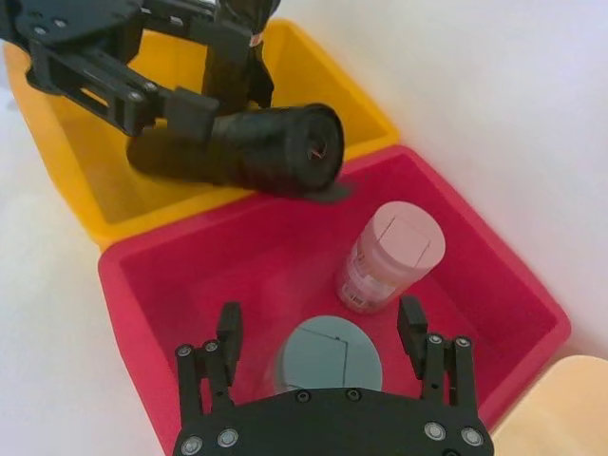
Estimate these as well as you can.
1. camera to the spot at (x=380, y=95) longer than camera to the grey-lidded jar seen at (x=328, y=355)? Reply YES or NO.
YES.
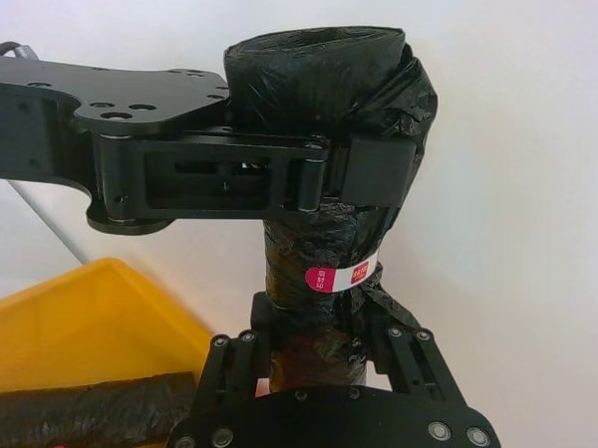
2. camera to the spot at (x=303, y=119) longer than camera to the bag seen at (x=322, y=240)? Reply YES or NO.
NO.
